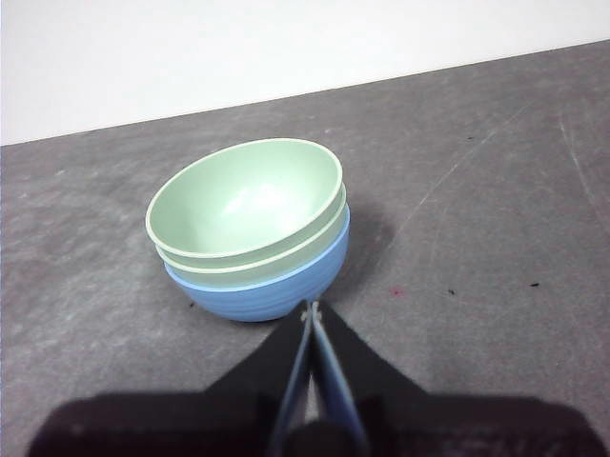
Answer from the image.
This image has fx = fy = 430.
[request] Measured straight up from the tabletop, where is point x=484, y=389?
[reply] approximately 0.000 m
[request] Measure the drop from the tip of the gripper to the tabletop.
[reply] approximately 0.120 m
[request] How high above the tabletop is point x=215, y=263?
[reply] approximately 0.075 m
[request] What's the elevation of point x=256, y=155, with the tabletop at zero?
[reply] approximately 0.082 m
